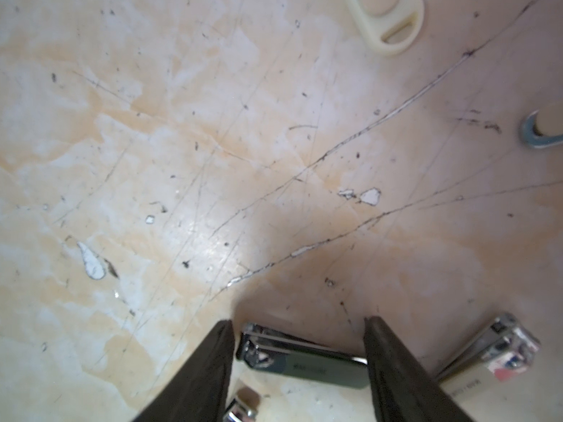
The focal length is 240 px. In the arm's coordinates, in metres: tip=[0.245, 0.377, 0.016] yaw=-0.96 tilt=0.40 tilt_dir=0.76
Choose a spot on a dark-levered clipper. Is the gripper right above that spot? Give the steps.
Dark-levered clipper: pixel (304, 358)
Spot straight below the gripper: (295, 339)
Gap right in the image: about 0.004 m
Gap up in the image: about -0.006 m
Image right, in the arm's axes = (cos(yaw), sin(yaw)) = (cos(-0.96), sin(-0.96)) = (0.574, -0.819)
Image up, in the arm's axes = (-sin(yaw), cos(yaw)) = (0.819, 0.574)
Move = gap right * image right + gap up * image up = 0.004 * (0.574, -0.819) + (-0.006) * (0.819, 0.574) = (-0.003, -0.007) m
New position = tip + move = (0.245, 0.377) + (-0.003, -0.007) = (0.242, 0.370) m
Distance to move = sqrt((-0.003)^2 + (-0.007)^2) = 0.008 m
Lined up (within 0.02 m)? 0.008 < 0.02, so yes
